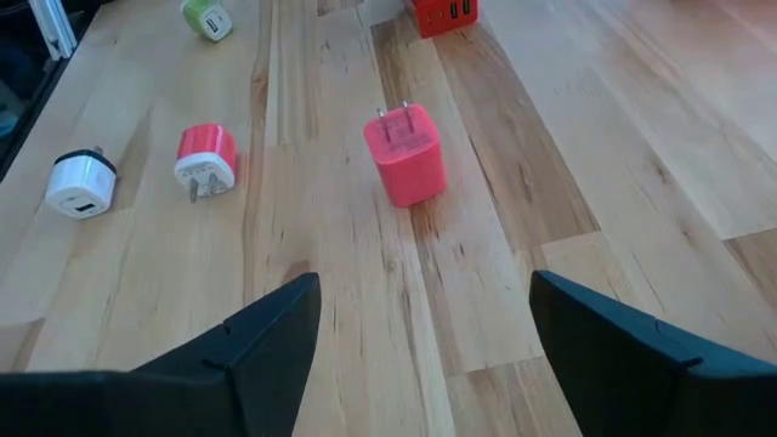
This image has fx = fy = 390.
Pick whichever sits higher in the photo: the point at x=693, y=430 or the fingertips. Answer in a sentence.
In the photo, the fingertips appear higher than the point at x=693, y=430.
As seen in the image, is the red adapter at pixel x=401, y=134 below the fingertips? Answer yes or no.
No.
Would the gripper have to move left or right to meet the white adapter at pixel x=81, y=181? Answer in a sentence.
From the hand's current position, the white adapter at pixel x=81, y=181 is to the left.
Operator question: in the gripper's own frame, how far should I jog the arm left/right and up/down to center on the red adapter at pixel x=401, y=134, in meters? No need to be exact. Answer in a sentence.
To line the gripper up with the red adapter at pixel x=401, y=134 in its own frame, it should move 0.01 meters left and 0.03 meters up.
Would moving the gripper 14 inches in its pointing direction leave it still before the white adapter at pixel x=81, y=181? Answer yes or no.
no
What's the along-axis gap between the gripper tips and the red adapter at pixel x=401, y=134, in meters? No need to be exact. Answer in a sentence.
Only counting the approach direction, the red adapter at pixel x=401, y=134 is forward of the fingertip plane by 0.10 meters.
